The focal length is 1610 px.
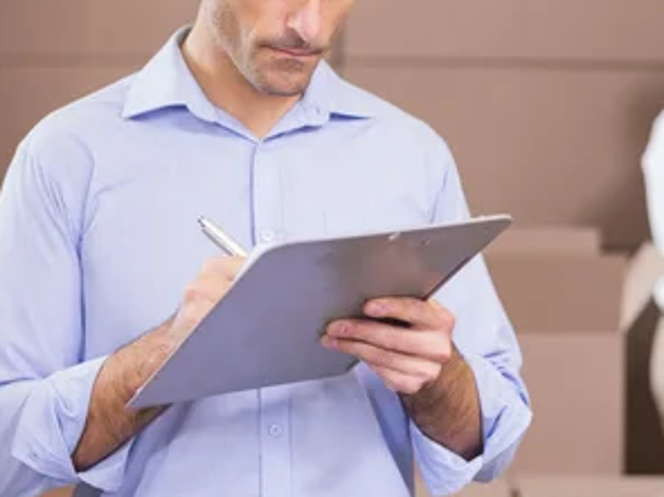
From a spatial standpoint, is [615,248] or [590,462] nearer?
[590,462]

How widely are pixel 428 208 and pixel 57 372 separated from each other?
1.20ft

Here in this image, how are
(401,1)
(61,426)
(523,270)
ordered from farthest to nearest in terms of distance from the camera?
(401,1), (523,270), (61,426)

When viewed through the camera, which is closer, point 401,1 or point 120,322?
point 120,322

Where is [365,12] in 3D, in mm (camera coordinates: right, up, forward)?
(71, 497, 3368)

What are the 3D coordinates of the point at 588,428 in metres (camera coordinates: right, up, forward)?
(0.43, -0.30, 2.73)

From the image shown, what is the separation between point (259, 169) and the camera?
54.8 inches

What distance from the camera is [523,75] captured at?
3375 mm

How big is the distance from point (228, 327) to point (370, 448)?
278mm

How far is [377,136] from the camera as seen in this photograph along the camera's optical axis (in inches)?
56.8

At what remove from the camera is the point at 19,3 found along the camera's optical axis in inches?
134

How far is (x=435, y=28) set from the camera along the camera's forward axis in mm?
3358

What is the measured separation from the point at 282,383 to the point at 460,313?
8.1 inches

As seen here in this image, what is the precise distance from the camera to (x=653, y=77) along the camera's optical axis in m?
3.38

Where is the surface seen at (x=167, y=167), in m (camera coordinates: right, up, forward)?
(-0.14, 0.07, 1.39)

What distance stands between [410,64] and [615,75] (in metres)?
0.43

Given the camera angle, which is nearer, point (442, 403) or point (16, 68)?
point (442, 403)

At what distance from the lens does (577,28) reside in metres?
3.36

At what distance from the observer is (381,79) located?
338cm

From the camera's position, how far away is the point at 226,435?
1.36 metres

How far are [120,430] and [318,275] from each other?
24cm

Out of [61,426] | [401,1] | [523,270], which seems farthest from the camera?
[401,1]

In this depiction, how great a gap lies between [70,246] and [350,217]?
0.24 metres
